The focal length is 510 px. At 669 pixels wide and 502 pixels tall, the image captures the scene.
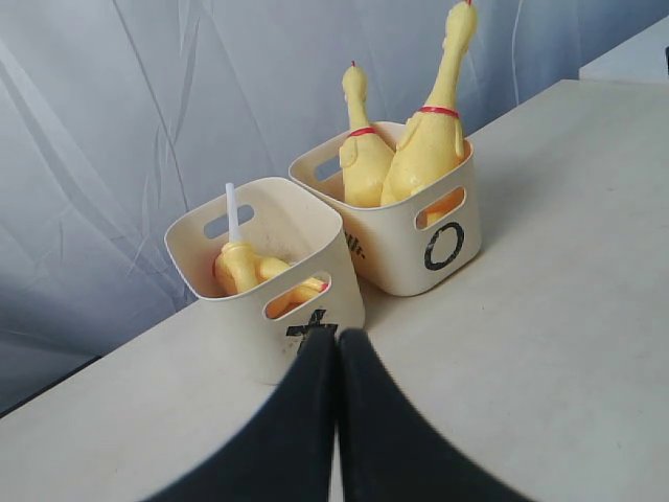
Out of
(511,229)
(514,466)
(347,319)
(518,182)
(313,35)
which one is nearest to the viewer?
(514,466)

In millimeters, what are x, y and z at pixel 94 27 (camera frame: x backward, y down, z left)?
(-722, -277, 331)

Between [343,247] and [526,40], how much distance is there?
0.777 metres

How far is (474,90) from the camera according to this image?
3.535 feet

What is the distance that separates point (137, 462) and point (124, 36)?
1.853 feet

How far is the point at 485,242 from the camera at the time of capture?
0.697 meters

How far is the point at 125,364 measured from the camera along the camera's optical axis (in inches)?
27.91

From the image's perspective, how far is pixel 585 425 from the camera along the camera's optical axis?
448mm

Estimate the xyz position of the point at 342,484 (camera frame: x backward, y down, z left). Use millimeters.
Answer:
(-95, 47, -2)

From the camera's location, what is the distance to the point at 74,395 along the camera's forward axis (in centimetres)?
68.5

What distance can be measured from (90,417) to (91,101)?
1.421 ft

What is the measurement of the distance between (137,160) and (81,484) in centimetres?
45.8

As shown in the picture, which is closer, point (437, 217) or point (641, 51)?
point (437, 217)

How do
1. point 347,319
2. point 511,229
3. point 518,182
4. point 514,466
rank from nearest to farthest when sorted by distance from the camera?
point 514,466 < point 347,319 < point 511,229 < point 518,182

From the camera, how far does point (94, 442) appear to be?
1.978ft

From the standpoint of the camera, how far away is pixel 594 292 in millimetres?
568

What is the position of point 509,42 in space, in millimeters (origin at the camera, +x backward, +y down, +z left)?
(-1068, -381, -363)

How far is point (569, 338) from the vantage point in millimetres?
527

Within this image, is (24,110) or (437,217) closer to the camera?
(437,217)

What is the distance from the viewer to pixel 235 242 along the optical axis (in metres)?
0.636

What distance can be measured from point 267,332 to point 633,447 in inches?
13.38

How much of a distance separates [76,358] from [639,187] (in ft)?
3.307

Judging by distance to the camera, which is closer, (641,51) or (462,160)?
(462,160)
